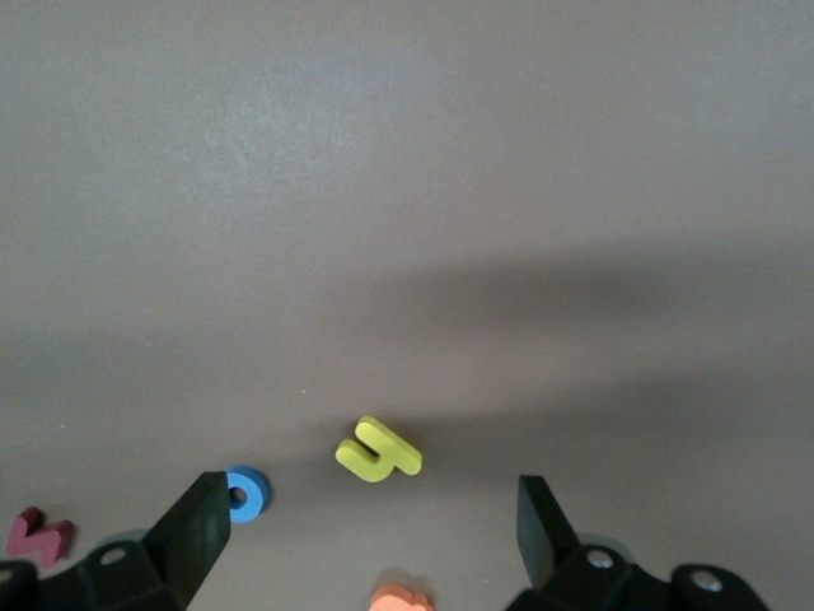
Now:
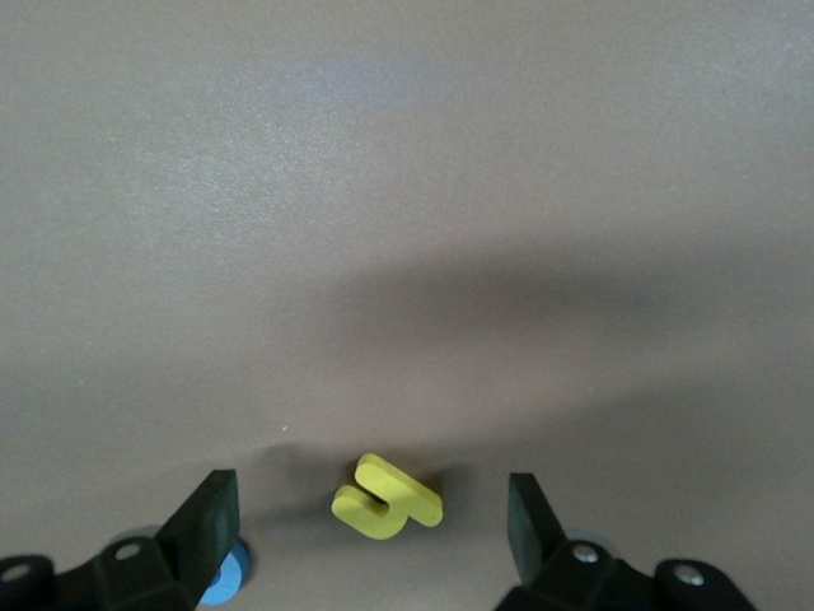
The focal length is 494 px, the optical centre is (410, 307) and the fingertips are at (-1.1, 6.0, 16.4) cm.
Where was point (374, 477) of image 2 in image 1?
[370, 434]
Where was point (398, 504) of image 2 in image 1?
[387, 456]
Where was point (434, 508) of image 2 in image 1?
[415, 461]
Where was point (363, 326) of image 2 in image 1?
[370, 318]
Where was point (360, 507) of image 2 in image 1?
[357, 456]
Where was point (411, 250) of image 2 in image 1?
[415, 258]
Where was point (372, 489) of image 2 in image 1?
[368, 443]
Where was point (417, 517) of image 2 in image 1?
[402, 467]
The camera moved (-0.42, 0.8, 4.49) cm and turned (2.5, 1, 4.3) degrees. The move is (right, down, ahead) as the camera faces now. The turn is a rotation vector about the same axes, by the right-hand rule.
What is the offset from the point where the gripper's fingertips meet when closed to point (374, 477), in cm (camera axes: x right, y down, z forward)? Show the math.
Same point in image 1: (370, 434)
Lens distortion: small
Without the rotation = (370, 434) rotated by (-2.5, -1, -4.3) degrees = (371, 460)
Disparity in y = 460 - 477 = -17 px
Pixels from centre = 460 - 307 = 153 px
Depth = (focal length · move down - pixels from centre · move ahead) / disparity = (494 · 0.8 - 153 · 4.49) / (-17) = (395.2 - 686.97) / (-17) = -291.77 / (-17) = 17.2 cm
Right of the camera = (x - centre x) · depth / focal length = (374 - 410) · 17.2 / 494 = -1.3 cm
Down from the camera = (y - centre y) · depth / focal length = (477 - 307) · 17.2 / 494 = 5.9 cm
Offset = (right, down, depth) - fingertips = (-1.3, 5.9, 17.2) - (-1.1, 6.0, 16.4) = (-0.2, -0.1, 0.8) cm
If I closed now, would that point be between the fingertips? maybe
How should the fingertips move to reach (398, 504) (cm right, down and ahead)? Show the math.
Same point in image 1: (387, 456)
Lens distortion: small, but the point shifts too little to triangulate reliably
Depth ≈ 16.4 cm
Right of the camera = (x - centre x) · depth / focal length = (398 - 410) · 16.4 / 494 = -0.4 cm
Down from the camera = (y - centre y) · depth / focal length = (504 - 307) · 16.4 / 494 = 6.5 cm
Offset = (right, down, depth) - fingertips = (-0.4, 6.5, 16.4) - (-1.1, 6.0, 16.4) = (0.7, 0.5, 0.0) cm
If I closed now, would that point be between the fingertips? yes
